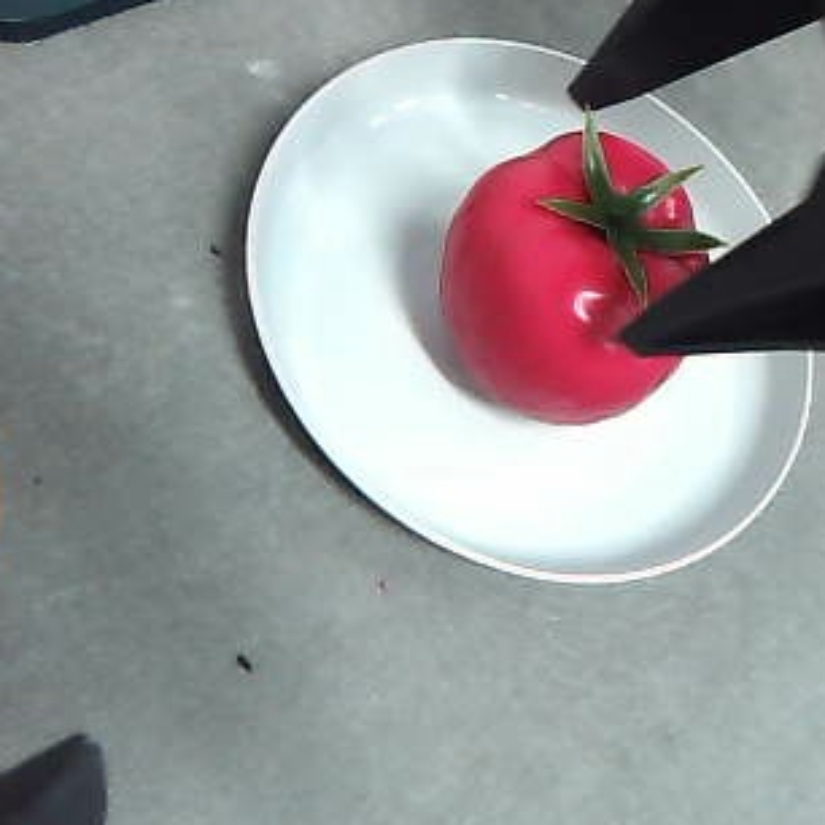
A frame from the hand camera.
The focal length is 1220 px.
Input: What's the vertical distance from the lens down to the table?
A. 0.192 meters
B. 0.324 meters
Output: B
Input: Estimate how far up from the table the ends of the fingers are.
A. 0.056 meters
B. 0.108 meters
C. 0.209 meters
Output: C
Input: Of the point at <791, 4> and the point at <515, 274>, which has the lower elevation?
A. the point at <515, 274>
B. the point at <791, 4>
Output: A
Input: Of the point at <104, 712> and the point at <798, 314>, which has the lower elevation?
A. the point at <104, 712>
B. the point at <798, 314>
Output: A
